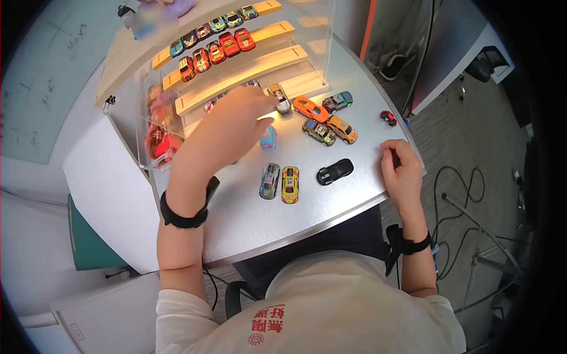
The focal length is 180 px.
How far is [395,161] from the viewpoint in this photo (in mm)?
254

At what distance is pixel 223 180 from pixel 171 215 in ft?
0.53

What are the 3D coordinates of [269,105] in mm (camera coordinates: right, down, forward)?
(11, -106, 230)

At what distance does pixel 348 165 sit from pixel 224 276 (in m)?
1.04

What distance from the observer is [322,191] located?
1.032 ft

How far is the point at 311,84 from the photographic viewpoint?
32.2 centimetres

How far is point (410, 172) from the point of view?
0.719 feet

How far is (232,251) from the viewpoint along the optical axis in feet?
1.14

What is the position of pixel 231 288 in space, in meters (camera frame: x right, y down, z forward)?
(-0.088, 0.302, 0.458)

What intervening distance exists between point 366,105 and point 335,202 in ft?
0.70

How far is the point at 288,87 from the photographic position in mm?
325

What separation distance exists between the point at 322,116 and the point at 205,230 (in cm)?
33.2

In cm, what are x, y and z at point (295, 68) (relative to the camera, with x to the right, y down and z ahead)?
(7.1, -24.6, 32.5)

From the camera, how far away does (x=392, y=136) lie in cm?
29.0

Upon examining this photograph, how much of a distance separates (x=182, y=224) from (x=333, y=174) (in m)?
0.26

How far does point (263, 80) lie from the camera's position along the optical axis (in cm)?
33.3

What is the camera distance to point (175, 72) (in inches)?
11.83

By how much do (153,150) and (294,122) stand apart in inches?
12.28
